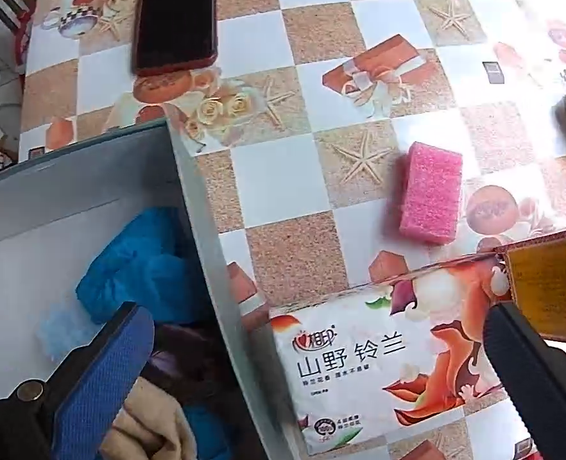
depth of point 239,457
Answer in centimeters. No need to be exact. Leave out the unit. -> 26
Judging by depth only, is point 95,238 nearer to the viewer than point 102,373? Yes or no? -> No
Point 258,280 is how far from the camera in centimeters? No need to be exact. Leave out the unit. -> 29
